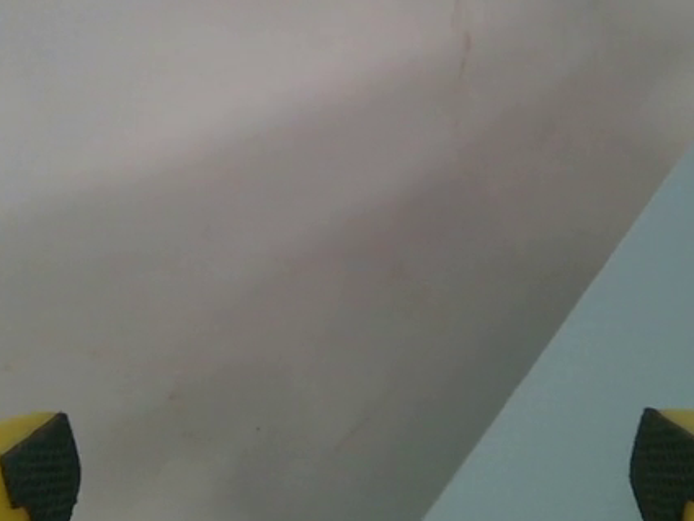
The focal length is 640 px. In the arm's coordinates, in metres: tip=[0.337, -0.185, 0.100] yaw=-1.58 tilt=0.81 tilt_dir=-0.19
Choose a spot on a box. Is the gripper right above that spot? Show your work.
Box: at (680, 324)
Where the gripper would land: (299, 439)
Error right in the image ≈ 0.062 m
Error up in the image ≈ 0.020 m
Image right, in the arm's axes = (cos(yaw), sin(yaw)) = (cos(-1.58), sin(-1.58)) = (-0.009, -1.000)
Image up, in the arm's axes = (-sin(yaw), cos(yaw)) = (1.000, -0.009)
Move = error right * image right + error up * image up = 0.062 * (-0.009, -1.000) + 0.020 * (1.000, -0.009) = (0.019, -0.062) m
Target = tip + move = (0.337, -0.185) + (0.019, -0.062) = (0.356, -0.247) m
Length of the move = sqrt(0.019^2 + (-0.062)^2) = 0.065 m
Lined up (within 0.02 m)? 0.065 >= 0.02, so no
